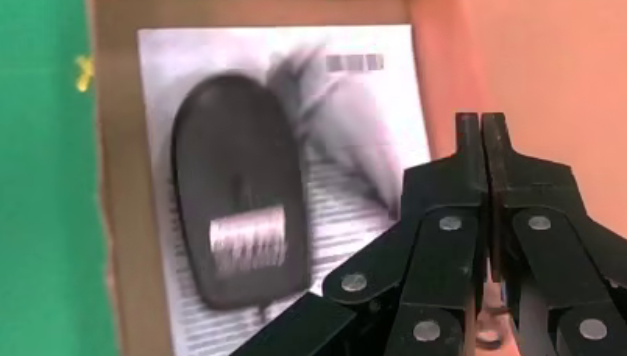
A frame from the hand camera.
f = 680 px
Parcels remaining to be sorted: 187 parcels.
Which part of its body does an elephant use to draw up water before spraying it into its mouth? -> An elephant uses its trunk to draw up water.
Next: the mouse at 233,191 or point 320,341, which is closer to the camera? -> Point 320,341.
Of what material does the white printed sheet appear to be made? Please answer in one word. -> Paper
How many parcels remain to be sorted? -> There are 187 parcels remaining to be sorted.
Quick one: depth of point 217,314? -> 0.336 meters.
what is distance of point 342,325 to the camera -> 0.095 meters.
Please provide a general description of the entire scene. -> A dark oval object resembling a computer mouse, bearing a pale label, and a blurred greyish item are positioned over a white printed sheet in what appears to be a cardboard box. A black gripper with its jaws close together extends into the view from the lower right. A green surface is visible along the left side.
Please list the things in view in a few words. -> Dark mouse-like object, blurred grey item, printed paper, box, black gripper
